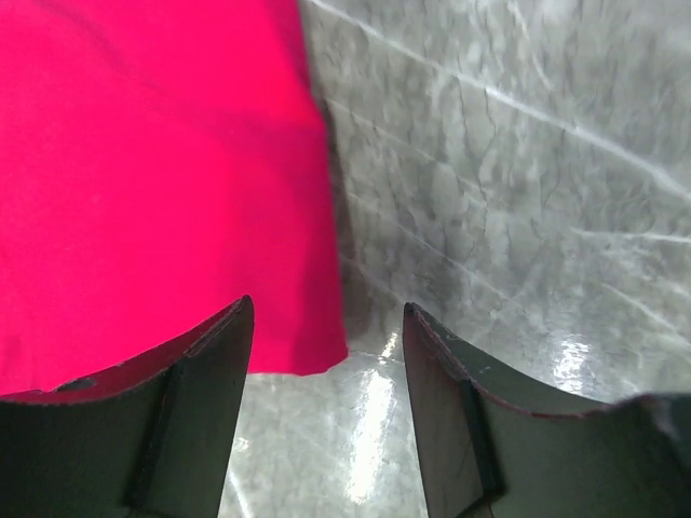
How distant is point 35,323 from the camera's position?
252 millimetres

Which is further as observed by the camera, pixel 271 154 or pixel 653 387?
pixel 271 154

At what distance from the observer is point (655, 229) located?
6.96 inches

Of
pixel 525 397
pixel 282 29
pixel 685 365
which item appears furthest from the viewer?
pixel 282 29

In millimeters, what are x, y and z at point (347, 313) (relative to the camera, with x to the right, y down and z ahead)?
(2, 26, 213)

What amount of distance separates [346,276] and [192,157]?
0.103 metres

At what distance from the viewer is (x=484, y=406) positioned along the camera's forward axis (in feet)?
0.216

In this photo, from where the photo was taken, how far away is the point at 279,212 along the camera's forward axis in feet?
0.703

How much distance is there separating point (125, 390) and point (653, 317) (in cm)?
19.8

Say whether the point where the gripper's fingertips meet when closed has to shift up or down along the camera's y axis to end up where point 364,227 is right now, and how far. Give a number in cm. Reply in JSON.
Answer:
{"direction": "up", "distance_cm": 3.5}

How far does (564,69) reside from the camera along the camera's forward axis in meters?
0.188

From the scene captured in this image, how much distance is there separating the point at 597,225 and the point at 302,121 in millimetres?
146

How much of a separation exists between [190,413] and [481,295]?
143mm

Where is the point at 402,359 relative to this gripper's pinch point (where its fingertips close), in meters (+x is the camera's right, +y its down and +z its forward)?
(0.034, 0.030, 0.055)

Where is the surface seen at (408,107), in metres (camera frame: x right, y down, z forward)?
(0.032, -0.076, 0.207)

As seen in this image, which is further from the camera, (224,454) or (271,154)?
(271,154)

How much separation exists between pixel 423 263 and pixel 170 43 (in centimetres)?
18.0

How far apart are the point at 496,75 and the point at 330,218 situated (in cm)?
10.3

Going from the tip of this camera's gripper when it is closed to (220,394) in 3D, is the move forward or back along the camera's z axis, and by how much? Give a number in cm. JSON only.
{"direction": "back", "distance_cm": 3.6}

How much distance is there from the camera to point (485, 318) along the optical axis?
0.195m

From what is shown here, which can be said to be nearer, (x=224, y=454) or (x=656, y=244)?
(x=224, y=454)

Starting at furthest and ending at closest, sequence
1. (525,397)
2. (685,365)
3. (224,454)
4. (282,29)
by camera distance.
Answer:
(282,29) → (685,365) → (224,454) → (525,397)

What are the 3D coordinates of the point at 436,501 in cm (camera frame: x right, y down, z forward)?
(2.1, 5.6, 9.7)

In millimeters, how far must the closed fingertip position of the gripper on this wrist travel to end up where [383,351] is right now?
68

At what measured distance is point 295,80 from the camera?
0.214 metres

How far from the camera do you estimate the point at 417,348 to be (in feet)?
0.403

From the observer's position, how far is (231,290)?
0.723ft
